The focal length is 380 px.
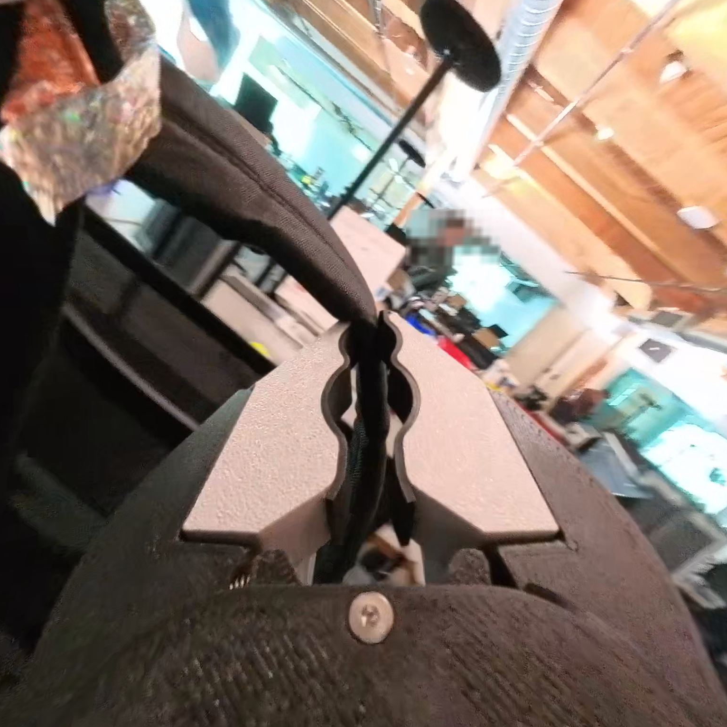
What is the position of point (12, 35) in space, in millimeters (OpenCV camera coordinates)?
(-99, -93, 106)

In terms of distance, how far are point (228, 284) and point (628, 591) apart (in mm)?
1440

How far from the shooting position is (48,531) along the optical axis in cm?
31.0

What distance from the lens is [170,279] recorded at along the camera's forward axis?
33.5cm

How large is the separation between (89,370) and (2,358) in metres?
0.181

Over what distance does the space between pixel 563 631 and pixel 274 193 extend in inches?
5.15

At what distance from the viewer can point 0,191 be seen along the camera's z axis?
0.124m

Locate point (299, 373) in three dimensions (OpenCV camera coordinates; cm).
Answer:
(-1.7, 0.2, 10.0)

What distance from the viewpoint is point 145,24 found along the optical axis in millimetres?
115

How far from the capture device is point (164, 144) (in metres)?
0.114

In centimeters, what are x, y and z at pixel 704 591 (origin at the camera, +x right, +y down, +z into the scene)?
(286.7, 190.8, 324.2)

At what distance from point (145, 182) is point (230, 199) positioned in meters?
0.026

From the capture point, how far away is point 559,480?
0.072 m

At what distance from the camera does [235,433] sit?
83mm

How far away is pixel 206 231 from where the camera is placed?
0.700m

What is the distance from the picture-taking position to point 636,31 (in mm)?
2733

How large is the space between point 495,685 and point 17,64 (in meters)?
0.176

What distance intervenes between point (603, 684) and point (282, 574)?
42 mm
